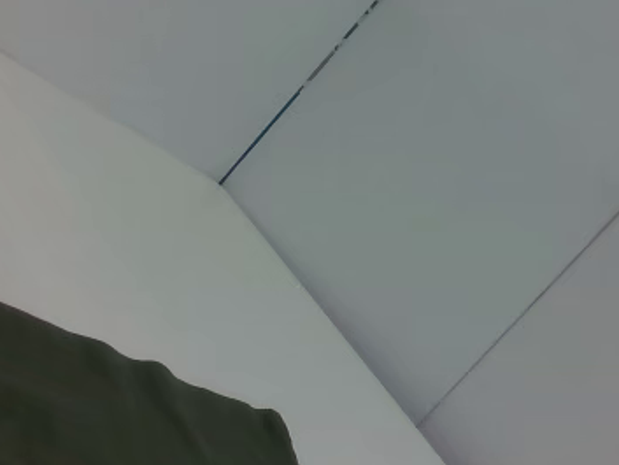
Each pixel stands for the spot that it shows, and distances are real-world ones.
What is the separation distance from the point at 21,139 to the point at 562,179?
0.523 m

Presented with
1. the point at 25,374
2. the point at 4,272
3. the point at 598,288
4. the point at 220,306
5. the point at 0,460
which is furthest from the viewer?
the point at 598,288

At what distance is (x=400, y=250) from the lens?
44.38 inches

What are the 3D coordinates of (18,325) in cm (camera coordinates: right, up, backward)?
(-15.0, -4.8, -55.1)

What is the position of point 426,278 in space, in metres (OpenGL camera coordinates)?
(0.121, -0.047, -1.102)

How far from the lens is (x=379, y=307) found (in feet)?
3.675

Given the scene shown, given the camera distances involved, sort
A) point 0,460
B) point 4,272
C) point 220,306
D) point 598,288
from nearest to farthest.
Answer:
point 0,460 → point 4,272 → point 220,306 → point 598,288

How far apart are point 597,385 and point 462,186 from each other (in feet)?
0.818

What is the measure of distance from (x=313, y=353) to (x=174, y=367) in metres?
0.291

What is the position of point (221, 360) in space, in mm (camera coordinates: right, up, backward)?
(-62, -91, -760)

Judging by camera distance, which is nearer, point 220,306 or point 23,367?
point 23,367

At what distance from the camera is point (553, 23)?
110.6cm

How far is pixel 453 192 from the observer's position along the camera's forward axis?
1114 mm

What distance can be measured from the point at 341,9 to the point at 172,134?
0.238 m

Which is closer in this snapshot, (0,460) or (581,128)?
(0,460)

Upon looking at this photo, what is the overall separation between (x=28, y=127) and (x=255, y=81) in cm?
37.8

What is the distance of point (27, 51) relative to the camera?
1019 mm

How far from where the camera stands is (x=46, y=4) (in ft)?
3.286

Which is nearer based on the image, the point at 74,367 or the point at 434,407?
the point at 74,367

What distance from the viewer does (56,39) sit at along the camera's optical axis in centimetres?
102.9

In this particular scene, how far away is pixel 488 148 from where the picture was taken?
43.58 inches

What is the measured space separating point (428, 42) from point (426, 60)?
0.021 m

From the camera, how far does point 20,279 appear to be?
2.020ft
